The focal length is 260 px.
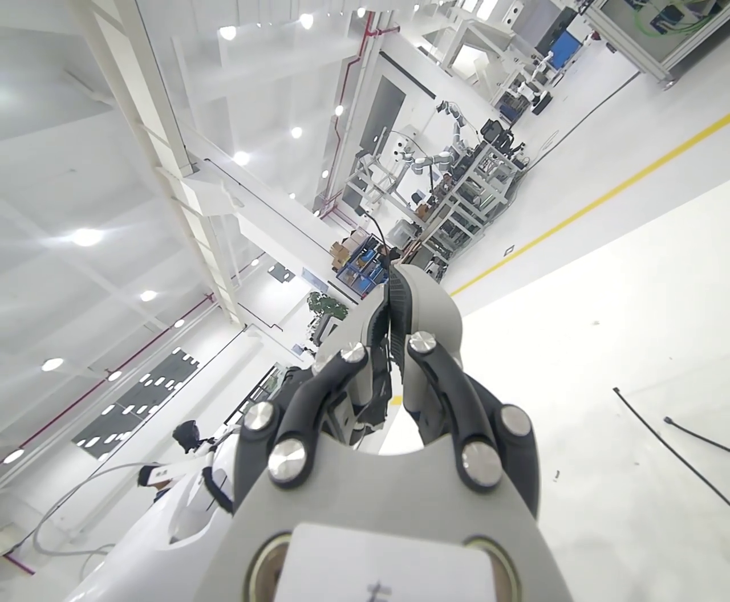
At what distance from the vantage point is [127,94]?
8.795 feet

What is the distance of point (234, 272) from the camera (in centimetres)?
622.2

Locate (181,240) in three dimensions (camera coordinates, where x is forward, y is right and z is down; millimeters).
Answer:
(5103, -4143, -821)

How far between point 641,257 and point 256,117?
19.223 ft

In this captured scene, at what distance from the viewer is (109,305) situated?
4580mm

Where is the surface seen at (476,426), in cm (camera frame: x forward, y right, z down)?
(7.1, 2.5, 4.1)

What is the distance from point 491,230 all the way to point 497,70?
11.962 ft

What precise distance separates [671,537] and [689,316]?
0.20 metres

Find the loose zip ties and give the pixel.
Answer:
[656, 434]

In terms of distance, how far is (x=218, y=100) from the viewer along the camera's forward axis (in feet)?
12.40

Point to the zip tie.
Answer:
(381,236)

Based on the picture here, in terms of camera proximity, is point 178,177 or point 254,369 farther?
point 254,369

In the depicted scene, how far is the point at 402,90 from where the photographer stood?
5543 millimetres

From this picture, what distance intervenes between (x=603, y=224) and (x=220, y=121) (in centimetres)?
522.6

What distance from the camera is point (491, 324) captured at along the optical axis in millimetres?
585

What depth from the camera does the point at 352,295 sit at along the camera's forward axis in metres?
4.46

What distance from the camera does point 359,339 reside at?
0.341 feet

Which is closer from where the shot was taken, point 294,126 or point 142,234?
point 142,234

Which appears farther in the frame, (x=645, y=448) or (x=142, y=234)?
(x=142, y=234)
